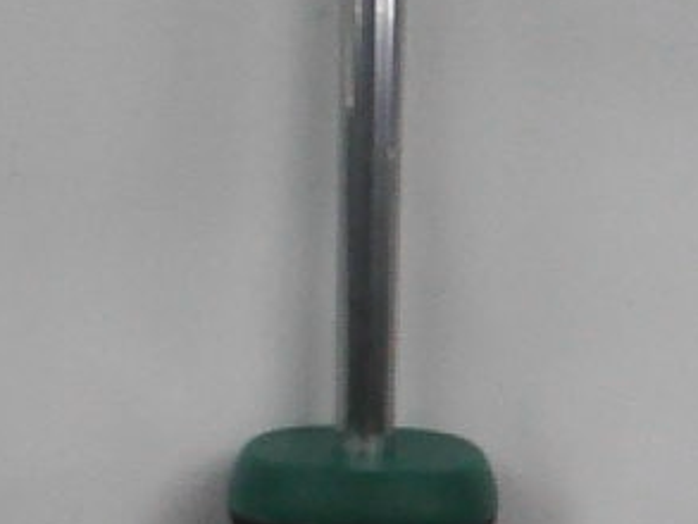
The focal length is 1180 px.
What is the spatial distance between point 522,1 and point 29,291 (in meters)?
0.06

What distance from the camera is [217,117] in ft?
0.39

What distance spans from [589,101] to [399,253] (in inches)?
0.97

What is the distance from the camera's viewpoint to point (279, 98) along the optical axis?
0.12 m

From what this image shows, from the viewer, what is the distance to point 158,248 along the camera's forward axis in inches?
4.69

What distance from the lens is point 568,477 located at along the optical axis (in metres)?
0.12

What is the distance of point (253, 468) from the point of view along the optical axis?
107 mm

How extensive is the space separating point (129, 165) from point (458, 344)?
38 millimetres

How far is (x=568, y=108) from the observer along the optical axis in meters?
0.12

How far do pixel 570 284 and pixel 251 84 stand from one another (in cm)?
3.8

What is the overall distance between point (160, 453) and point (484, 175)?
1.73 inches

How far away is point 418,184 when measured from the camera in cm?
12.0

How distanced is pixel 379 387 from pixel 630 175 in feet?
0.11

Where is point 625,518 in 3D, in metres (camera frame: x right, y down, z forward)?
(0.030, 0.028, 0.126)

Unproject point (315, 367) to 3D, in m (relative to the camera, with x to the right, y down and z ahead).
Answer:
(-0.003, 0.011, 0.122)

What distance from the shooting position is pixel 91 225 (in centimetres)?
11.8

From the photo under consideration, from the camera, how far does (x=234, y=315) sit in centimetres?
12.0

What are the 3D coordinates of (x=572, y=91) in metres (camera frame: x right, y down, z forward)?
(0.023, -0.017, 0.120)
